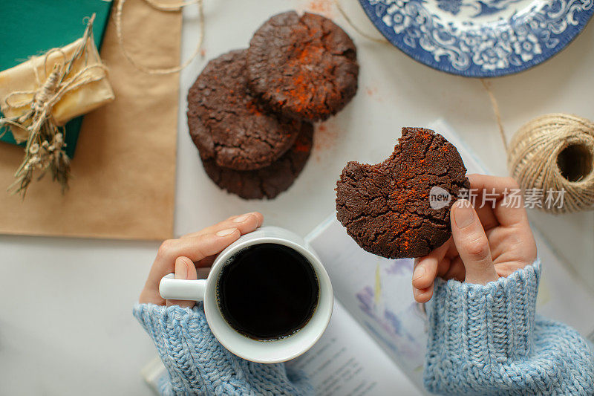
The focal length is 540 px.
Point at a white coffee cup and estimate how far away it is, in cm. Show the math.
Position in the image: (237, 338)
Endpoints: (160, 281), (331, 314)
Span in pixels = sqrt((331 - 160)^2 + (314 - 281)^2) = 174 px
Physical span: about 10.9 cm
Depth = focal length * physical span / span in pixels = 540 * 10.9 / 174 = 33.8 cm
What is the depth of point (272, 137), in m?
0.437
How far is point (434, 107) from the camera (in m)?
0.484
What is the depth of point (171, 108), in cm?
47.3
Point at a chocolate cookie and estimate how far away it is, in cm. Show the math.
Position in the image: (403, 196)
Endpoints: (354, 239), (455, 148)
Span in pixels = sqrt((455 - 354)^2 + (239 - 148)^2) = 136 px
Physical span: about 8.6 cm
Depth = focal length * physical span / span in pixels = 540 * 8.6 / 136 = 34.1 cm
